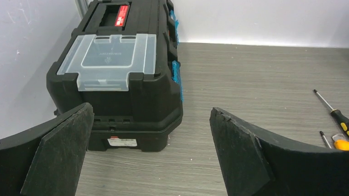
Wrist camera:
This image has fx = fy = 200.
Would the gripper have to move left or right to meet the toolbox @ [117, 68]? Answer in a sentence.
=> In this image, the toolbox @ [117, 68] sits on the gripper's left.
how much further does the gripper need to advance to be level with the toolbox @ [117, 68]
Roughly is fine. Answer in a sentence.
=> Along the tool axis, the toolbox @ [117, 68] sits beyond the tool tip by 12 cm.
